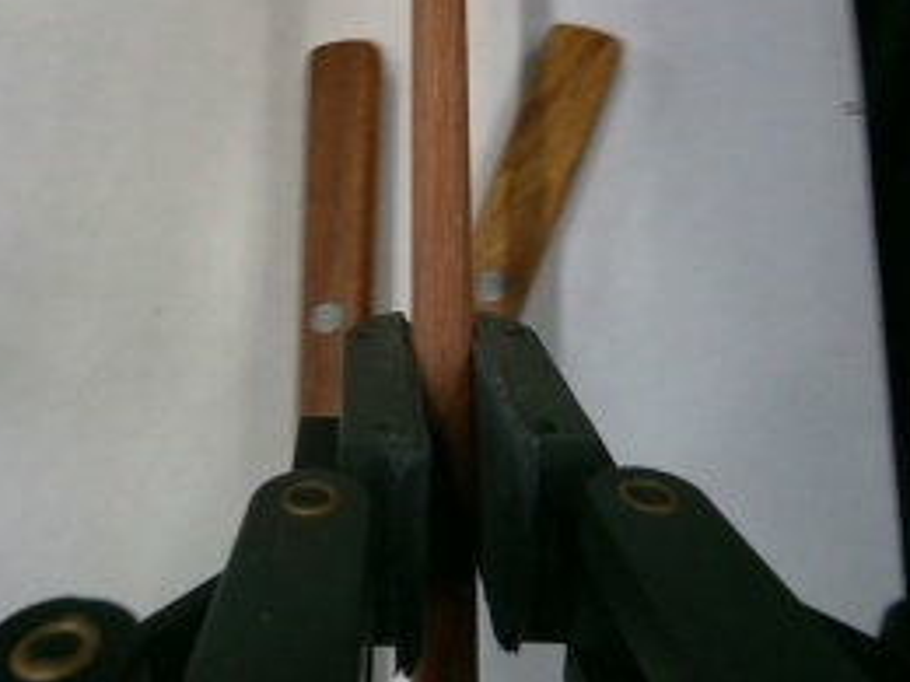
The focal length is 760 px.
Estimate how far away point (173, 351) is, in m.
0.156
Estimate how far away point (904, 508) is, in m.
0.140
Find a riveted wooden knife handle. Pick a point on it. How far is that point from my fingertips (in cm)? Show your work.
Where the fingertips would meet: pixel (435, 373), depth ~ 11.4 cm
Riveted wooden knife handle: pixel (341, 61), depth ~ 15.8 cm
Forward = object depth - fingertip depth = 15.8 - 11.4 = 4.4 cm
Right of the fingertips ~ -1.6 cm
Down from the fingertips ~ -6.2 cm
Straight-line distance = sqrt(forward**2 + right**2 + down**2) = sqrt(4.4**2 + (-1.6)**2 + (-6.2)**2) = 7.8 cm
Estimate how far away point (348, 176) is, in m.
0.150
